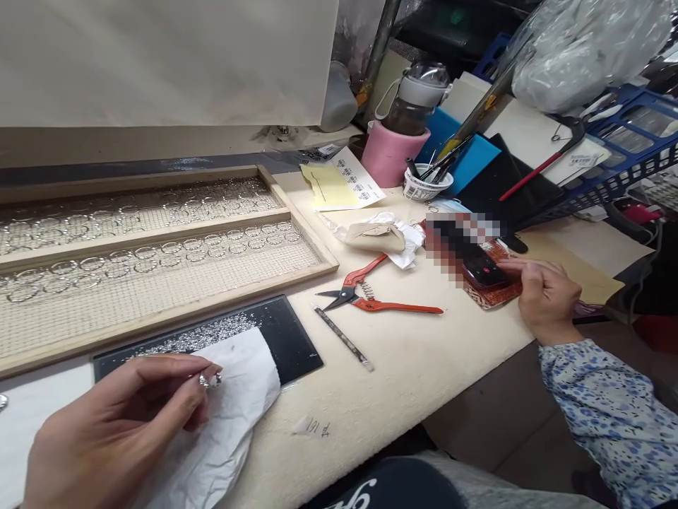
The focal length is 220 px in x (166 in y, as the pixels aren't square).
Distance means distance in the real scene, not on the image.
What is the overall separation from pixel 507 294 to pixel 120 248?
515 millimetres

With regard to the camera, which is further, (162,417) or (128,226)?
(128,226)

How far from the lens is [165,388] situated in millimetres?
175

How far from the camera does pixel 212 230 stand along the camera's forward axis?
29.5cm

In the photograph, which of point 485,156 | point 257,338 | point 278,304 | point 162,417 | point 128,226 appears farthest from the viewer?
point 485,156

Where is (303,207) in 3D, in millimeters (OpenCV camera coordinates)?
(-60, -104, 374)

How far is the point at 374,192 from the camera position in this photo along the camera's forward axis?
1.324 feet

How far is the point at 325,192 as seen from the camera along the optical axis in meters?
0.406

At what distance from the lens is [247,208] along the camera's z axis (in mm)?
344

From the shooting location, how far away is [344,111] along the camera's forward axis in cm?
49.8

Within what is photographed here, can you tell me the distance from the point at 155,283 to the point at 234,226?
0.122 meters

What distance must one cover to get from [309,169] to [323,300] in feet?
1.109

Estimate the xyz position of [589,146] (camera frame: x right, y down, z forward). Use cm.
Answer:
(30.7, -17.4, 26.3)

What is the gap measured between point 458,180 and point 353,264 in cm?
31.2

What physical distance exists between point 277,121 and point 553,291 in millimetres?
416

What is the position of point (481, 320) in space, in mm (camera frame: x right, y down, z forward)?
(193, 118, 297)

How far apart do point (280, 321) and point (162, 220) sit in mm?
240

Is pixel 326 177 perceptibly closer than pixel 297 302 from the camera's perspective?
No

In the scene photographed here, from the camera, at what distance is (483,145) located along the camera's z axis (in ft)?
1.189

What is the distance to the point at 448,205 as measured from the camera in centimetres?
42.8

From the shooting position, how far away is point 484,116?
33.3 centimetres

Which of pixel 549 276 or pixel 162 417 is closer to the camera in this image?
pixel 162 417

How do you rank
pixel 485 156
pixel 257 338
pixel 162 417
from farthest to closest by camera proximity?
1. pixel 485 156
2. pixel 257 338
3. pixel 162 417
